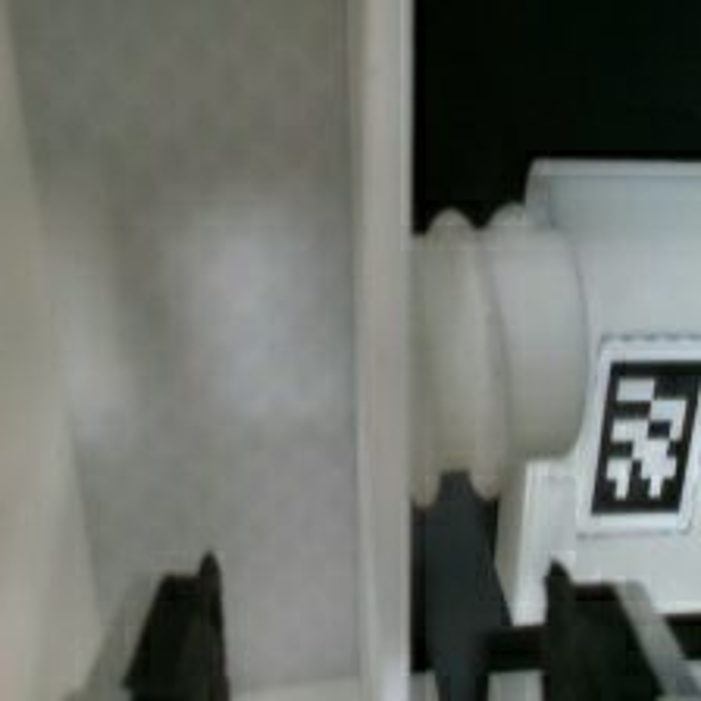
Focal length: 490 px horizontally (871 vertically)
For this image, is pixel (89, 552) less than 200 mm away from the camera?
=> Yes
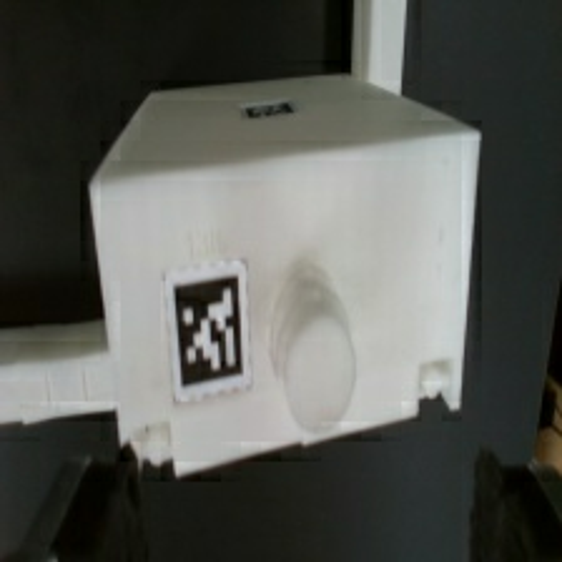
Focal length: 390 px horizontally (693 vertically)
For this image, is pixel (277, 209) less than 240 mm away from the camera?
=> Yes
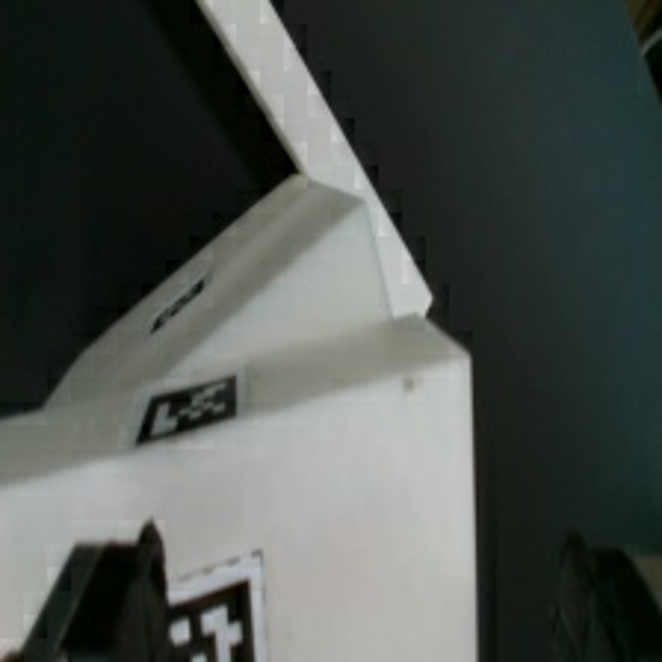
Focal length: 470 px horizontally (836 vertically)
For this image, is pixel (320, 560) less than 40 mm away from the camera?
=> No
